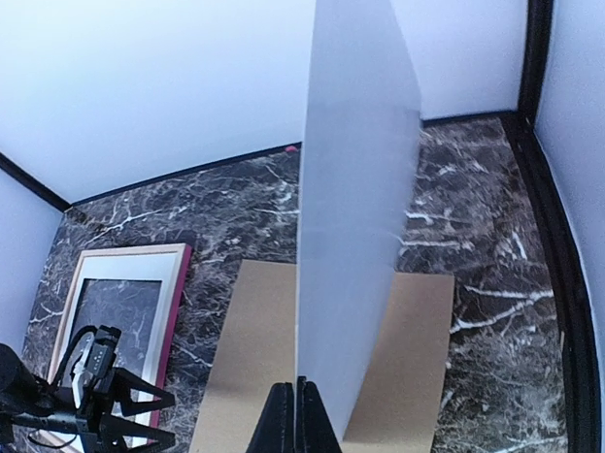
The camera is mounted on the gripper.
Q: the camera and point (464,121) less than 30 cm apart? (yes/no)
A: no
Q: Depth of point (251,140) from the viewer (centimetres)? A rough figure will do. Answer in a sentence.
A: It's 60 cm away.
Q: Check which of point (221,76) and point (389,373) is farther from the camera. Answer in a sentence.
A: I'd go with point (221,76).
